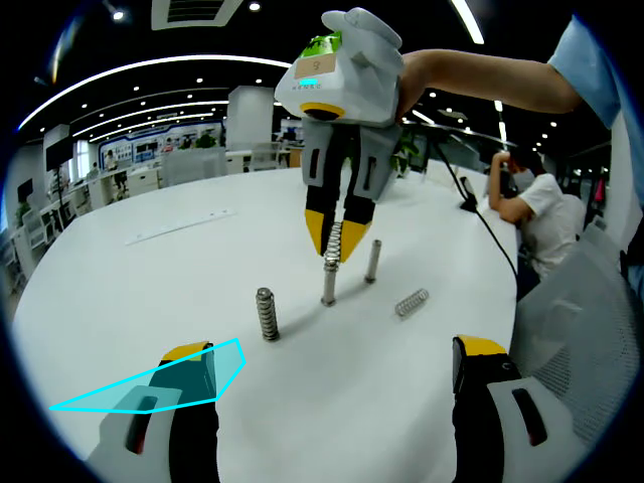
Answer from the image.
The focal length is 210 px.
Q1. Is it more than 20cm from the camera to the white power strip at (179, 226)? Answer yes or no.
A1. Yes.

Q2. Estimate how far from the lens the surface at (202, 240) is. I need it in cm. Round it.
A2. 35cm.

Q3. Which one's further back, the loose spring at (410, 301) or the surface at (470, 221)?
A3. The surface at (470, 221).

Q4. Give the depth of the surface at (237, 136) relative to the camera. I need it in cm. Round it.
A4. 433cm.

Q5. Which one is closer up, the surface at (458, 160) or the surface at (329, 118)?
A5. The surface at (329, 118).

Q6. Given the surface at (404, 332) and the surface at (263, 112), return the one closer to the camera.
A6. The surface at (404, 332).

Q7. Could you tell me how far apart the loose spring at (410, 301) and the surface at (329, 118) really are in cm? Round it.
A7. 22cm.

